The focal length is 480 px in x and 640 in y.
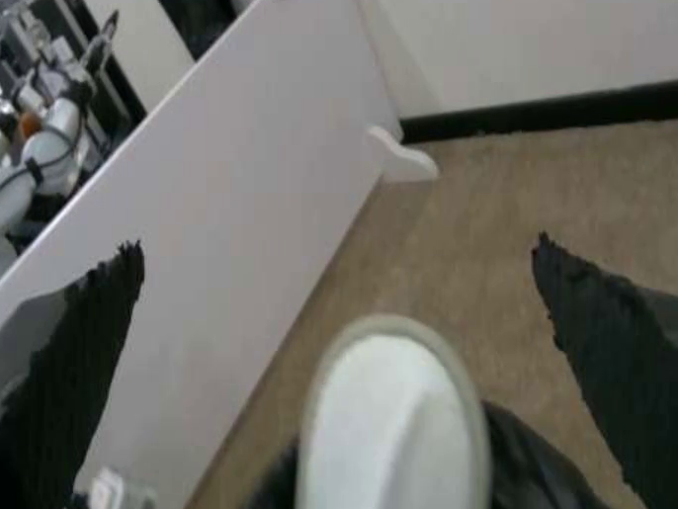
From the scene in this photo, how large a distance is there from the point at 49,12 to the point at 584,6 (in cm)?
248.0

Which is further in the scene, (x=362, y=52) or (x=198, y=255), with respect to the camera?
(x=362, y=52)

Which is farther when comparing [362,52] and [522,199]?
[362,52]

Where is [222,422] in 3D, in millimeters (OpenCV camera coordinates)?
(-204, 221, 825)

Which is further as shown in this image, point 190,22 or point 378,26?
point 190,22

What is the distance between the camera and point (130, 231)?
2.340 feet

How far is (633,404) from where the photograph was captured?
9.1 cm

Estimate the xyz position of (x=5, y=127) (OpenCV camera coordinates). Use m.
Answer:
(-0.921, -0.265, 1.259)

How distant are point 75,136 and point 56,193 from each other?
3.80 inches

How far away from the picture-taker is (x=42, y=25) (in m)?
2.297

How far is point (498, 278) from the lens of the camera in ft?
2.558

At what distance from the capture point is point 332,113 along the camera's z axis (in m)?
1.019

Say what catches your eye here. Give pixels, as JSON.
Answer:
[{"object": "slipper", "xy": [389, 442]}]

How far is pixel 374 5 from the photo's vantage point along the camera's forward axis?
1041 millimetres

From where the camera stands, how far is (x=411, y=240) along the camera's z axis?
3.094ft

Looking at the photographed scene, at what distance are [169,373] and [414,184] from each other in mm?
589

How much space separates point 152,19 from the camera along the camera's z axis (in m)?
1.642
